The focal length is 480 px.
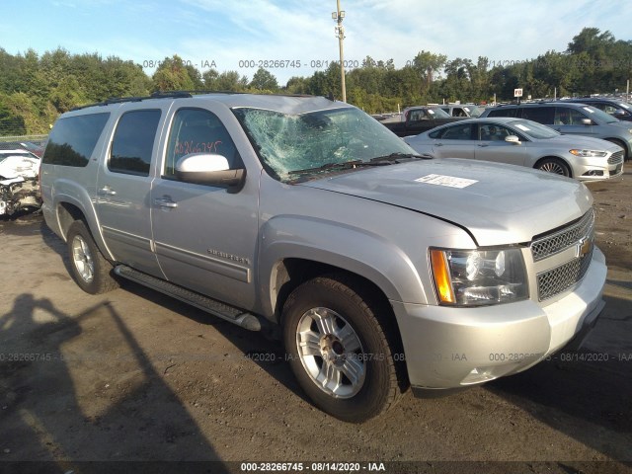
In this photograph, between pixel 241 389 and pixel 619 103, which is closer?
pixel 241 389

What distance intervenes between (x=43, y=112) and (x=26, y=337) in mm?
45586

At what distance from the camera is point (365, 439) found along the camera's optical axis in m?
2.69

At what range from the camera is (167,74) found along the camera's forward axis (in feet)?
152

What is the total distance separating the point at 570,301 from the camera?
2564 mm

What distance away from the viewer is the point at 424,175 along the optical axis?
3.03m

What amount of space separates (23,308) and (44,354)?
134 centimetres

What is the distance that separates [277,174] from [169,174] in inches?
44.5

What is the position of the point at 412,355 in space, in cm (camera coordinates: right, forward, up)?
(48, 237, -59)

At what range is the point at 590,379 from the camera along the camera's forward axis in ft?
10.3

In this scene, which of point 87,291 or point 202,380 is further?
point 87,291

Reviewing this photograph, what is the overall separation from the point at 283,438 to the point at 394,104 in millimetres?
56642

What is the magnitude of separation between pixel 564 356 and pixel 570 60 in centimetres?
6138

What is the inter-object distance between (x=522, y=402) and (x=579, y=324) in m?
0.70

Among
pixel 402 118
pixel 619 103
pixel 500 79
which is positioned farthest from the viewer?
pixel 500 79

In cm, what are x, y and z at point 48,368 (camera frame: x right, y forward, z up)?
(-206, 370, -101)

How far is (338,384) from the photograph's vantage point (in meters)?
2.86

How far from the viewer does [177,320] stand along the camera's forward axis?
4473mm

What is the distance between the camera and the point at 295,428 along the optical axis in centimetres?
283

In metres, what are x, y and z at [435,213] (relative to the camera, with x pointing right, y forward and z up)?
(0.59, 2.37, 0.11)

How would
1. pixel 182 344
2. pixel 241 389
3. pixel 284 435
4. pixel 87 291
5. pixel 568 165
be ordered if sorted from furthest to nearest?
pixel 568 165 > pixel 87 291 > pixel 182 344 > pixel 241 389 > pixel 284 435

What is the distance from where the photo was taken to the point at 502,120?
32.7 ft
